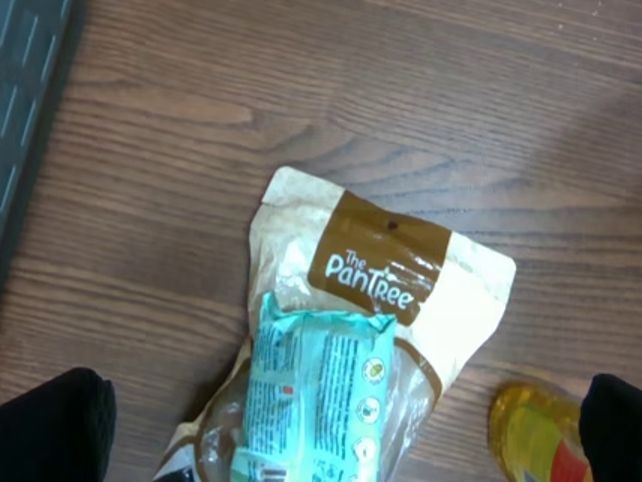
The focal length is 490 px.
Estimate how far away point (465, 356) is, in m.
0.28
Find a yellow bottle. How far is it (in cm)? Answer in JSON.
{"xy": [533, 436], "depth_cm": 25.5}
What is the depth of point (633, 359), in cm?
31.5
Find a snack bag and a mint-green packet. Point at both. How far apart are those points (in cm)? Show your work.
Snack bag: at (348, 256), depth ~ 27.1 cm
Mint-green packet: at (309, 449), depth ~ 24.9 cm
Gap across the image ~ 10.0 cm
Depth gap = 27.1 - 24.9 = 2.2 cm
Total distance = sqrt(gap across the image**2 + depth gap**2) = sqrt(10.0**2 + 2.2**2) = 10.2 cm
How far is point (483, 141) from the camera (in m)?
0.32
